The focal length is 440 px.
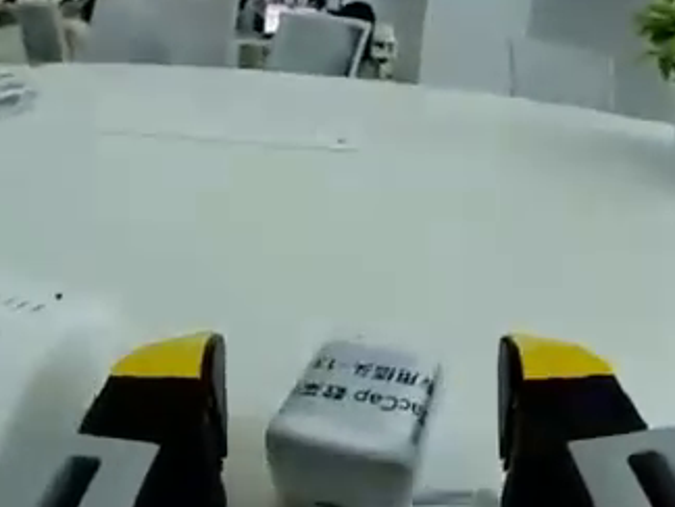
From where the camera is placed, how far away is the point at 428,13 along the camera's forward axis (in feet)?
8.10

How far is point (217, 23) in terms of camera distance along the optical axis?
1.03 metres

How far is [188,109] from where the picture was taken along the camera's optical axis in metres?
0.54

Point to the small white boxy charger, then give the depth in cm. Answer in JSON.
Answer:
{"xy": [359, 416], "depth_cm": 10.0}

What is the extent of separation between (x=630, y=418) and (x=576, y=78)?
4.698ft

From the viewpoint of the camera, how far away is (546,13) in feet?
9.10

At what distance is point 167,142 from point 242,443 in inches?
13.79

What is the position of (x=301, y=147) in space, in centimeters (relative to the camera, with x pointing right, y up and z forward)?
(-3.8, 10.8, 44.1)

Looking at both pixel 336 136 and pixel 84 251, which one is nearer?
pixel 84 251

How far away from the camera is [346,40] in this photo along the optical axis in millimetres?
1854

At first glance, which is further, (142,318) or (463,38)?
(463,38)

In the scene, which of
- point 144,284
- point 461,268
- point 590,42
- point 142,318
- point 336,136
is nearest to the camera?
point 142,318

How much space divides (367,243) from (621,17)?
9.507 ft

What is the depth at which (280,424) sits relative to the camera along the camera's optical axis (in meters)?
0.10

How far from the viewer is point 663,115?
191.1cm

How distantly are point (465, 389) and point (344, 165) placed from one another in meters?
0.28

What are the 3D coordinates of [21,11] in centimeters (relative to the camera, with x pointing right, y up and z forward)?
(-167.5, 110.8, 158.3)

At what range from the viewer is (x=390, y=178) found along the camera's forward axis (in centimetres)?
38.1
